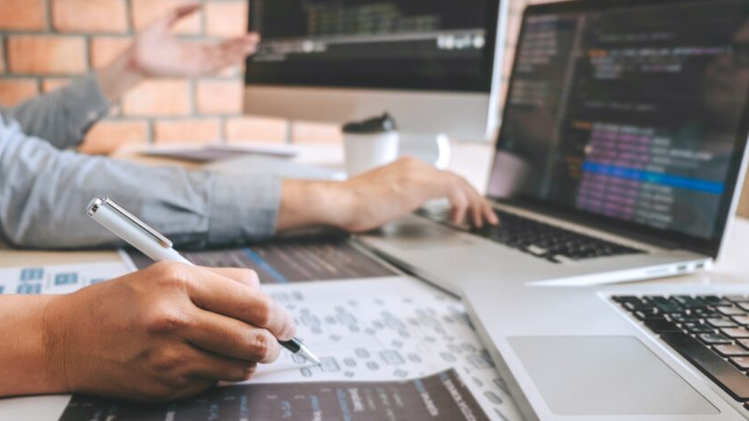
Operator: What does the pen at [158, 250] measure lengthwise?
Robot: 15.3 cm
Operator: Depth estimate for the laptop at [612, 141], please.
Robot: 69.8 cm
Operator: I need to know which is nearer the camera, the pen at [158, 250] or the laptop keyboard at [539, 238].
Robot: the pen
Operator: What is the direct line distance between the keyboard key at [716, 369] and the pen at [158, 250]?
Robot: 30.7 cm
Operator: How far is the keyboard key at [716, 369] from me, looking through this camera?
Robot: 39.9 cm
